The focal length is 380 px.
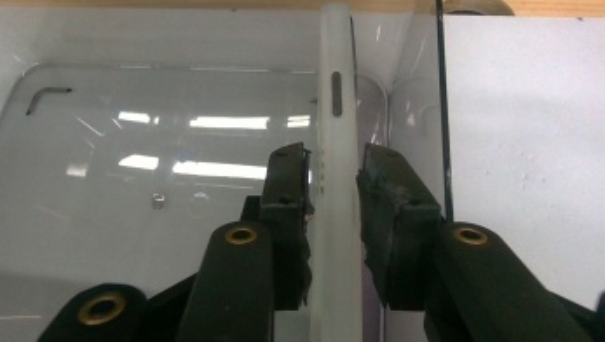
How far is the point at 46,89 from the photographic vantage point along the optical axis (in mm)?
224

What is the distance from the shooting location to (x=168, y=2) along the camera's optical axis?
10.18 inches

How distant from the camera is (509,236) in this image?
0.175 meters

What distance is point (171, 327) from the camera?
62 mm

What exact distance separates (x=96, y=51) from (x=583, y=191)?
0.278 m

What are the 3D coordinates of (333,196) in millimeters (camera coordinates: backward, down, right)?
(-89, 6, 7)

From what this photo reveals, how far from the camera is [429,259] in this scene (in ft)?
0.237

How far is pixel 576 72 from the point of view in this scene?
0.658 feet

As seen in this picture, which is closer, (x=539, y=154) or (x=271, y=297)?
(x=271, y=297)

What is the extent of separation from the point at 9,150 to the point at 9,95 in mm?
39

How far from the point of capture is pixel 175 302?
64mm

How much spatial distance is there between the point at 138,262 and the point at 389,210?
15.0 cm

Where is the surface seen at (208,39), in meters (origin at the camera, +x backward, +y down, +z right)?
(-0.226, -0.080, -0.057)

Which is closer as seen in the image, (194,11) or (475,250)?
(475,250)

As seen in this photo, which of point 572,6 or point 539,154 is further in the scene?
point 572,6

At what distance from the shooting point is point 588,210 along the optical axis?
0.578 feet

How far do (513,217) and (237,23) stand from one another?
0.604 ft

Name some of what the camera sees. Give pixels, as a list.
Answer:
- clear box (40, 210)
